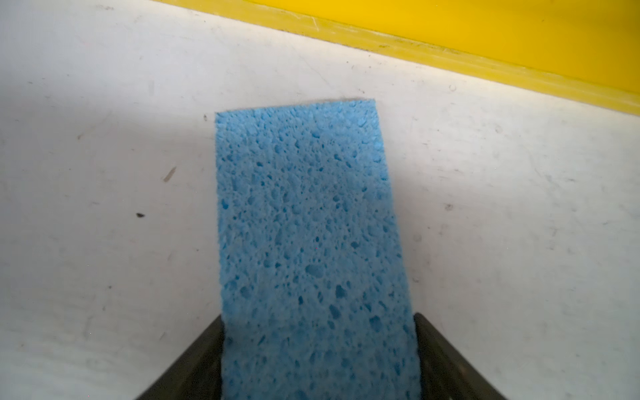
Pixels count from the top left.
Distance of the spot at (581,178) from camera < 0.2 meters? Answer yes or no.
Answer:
Yes
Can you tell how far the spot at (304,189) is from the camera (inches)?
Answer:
About 3.6 inches
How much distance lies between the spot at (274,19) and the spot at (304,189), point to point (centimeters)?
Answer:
About 8.8 centimeters
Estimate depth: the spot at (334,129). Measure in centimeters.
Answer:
About 9.5 centimeters
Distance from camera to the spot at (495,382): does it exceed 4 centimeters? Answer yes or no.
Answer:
Yes
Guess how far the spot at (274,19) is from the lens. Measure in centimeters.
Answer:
About 11.7 centimeters
